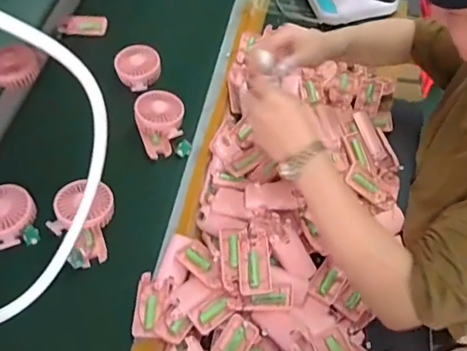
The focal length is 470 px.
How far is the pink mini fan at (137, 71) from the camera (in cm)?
95.9
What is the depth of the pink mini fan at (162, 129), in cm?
87.1
